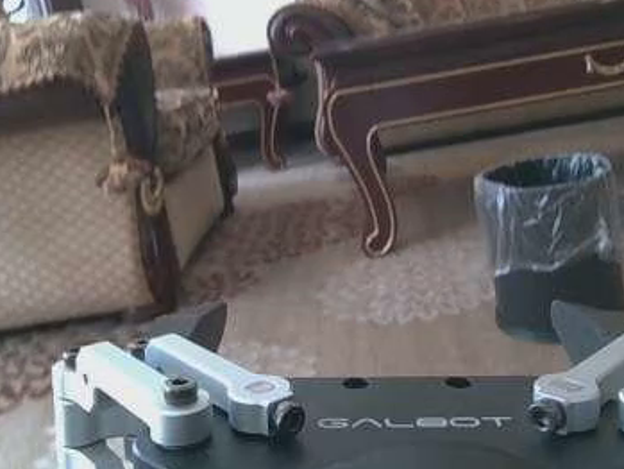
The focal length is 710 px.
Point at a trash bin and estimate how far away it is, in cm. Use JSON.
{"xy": [549, 212], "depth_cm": 108.9}
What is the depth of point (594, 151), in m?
2.334
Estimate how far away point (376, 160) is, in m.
1.641
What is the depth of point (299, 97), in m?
3.500
